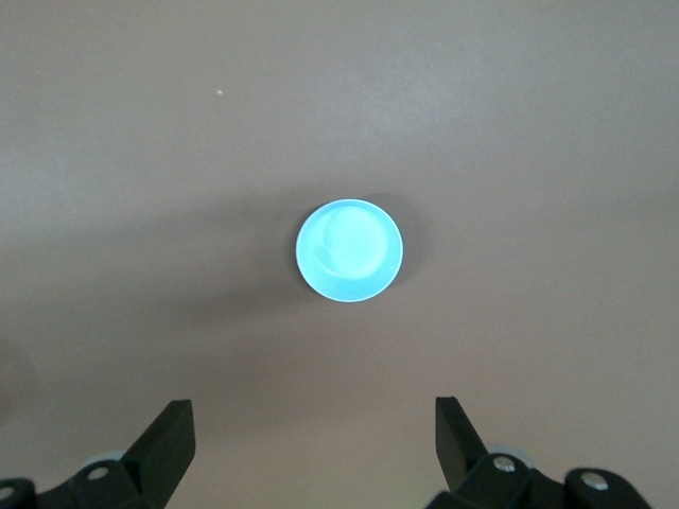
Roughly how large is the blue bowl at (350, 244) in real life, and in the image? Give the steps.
Real size ≈ 12.3 cm
Edge pixels: (296, 250), (402, 250)
Size in the image = 402 - 296 = 106 px
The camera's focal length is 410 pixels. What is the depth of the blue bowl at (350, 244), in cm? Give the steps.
Depth = focal length · real size / size in the image = 410 · 12.3 / 106 = 47.6 cm
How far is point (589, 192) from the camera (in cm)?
49.1
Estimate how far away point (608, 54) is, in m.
0.453
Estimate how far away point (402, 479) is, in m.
0.596
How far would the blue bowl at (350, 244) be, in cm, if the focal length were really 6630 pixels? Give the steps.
Depth = focal length · real size / size in the image = 6630 · 12.3 / 106 = 769.3 cm
